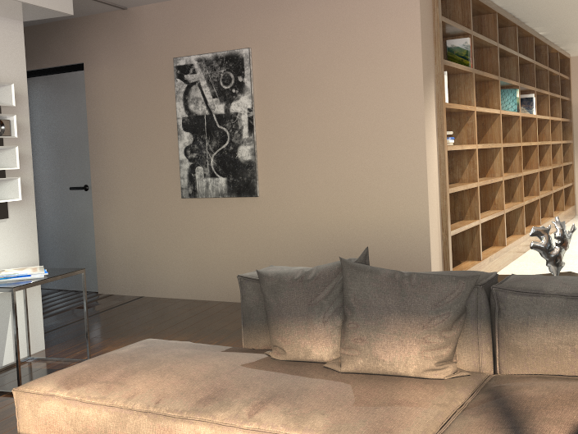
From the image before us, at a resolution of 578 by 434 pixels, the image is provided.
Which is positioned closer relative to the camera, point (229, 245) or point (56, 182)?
point (229, 245)

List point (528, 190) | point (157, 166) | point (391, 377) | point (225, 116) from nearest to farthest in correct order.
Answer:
point (391, 377) < point (225, 116) < point (157, 166) < point (528, 190)

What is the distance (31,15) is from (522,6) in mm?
4610

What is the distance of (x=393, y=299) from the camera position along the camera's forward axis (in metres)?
2.44

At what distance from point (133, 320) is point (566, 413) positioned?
4.03 meters

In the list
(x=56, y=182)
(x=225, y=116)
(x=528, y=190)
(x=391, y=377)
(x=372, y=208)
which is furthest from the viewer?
(x=528, y=190)

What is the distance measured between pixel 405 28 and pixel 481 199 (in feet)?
8.36

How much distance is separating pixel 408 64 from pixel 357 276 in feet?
9.35

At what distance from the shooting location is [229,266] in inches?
233

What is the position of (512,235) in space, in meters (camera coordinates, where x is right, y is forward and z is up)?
(2.39, 7.66, -0.20)

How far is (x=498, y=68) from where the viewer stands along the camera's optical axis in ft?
22.2

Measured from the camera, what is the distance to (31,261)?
4650 millimetres

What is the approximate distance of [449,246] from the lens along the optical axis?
527 centimetres

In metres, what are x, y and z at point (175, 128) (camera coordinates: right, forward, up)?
(-0.95, 6.06, 0.74)

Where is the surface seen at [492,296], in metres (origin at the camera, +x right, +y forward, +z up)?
(0.72, 2.53, -0.28)

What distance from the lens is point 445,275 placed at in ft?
8.23

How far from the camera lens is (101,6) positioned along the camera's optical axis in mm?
6060

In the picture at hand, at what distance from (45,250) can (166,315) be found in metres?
2.08

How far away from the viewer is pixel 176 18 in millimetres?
5938

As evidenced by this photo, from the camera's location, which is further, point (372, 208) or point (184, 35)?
point (184, 35)

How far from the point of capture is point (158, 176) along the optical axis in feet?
20.3

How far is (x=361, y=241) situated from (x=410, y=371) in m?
2.94
